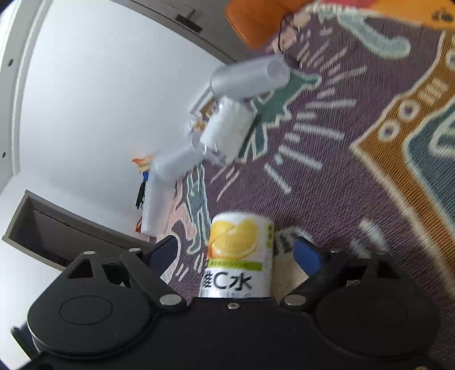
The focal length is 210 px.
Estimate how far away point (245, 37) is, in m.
0.572
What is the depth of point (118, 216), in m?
2.354
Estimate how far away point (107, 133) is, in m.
1.670
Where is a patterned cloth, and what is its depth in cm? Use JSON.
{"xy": [348, 157], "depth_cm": 16.8}
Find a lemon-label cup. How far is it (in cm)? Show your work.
Position in the image: (241, 243)
Edges: (207, 253), (272, 257)
Apparent size = √((272 - 207)² + (257 - 253)²) = 65 px
Real size ≈ 5.5 cm
Depth = focal length × real size / apparent size = 210 × 5.5 / 65 = 17.8 cm
